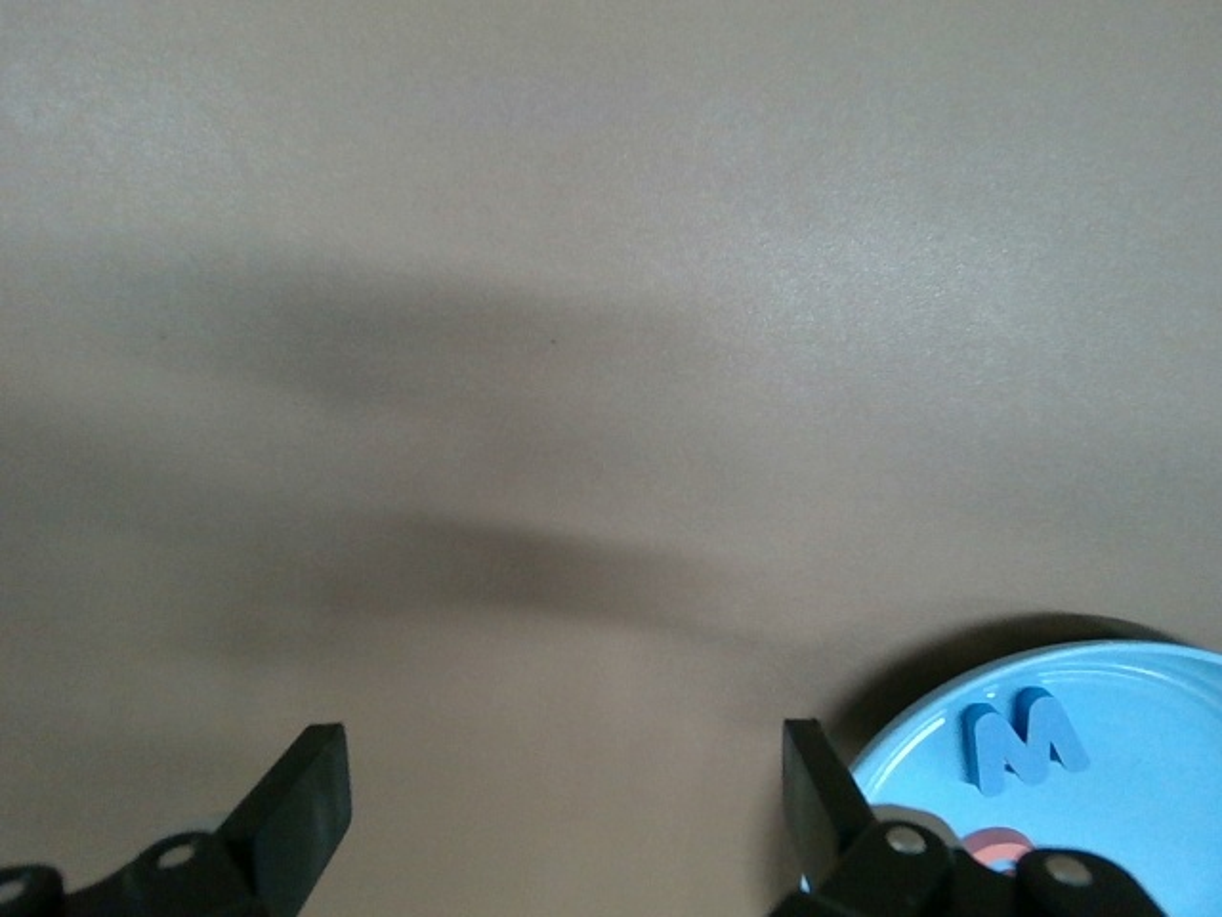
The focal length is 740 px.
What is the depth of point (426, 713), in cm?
26.6
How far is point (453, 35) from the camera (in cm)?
21.7
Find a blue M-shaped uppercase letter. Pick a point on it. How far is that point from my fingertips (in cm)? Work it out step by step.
Where the fingertips would meet: pixel (566, 730), depth ~ 16.4 cm
Blue M-shaped uppercase letter: pixel (1045, 736), depth ~ 24.9 cm
Ahead = object depth - fingertip depth = 24.9 - 16.4 = 8.5 cm
Right of the fingertips ~ 15.7 cm
Down from the fingertips ~ 3.4 cm
Straight-line distance = sqrt(ahead**2 + right**2 + down**2) = sqrt(8.5**2 + 15.7**2 + 3.4**2) = 18.2 cm
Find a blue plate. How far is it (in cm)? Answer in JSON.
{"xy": [1083, 746], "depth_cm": 25.6}
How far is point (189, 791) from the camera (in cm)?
27.5
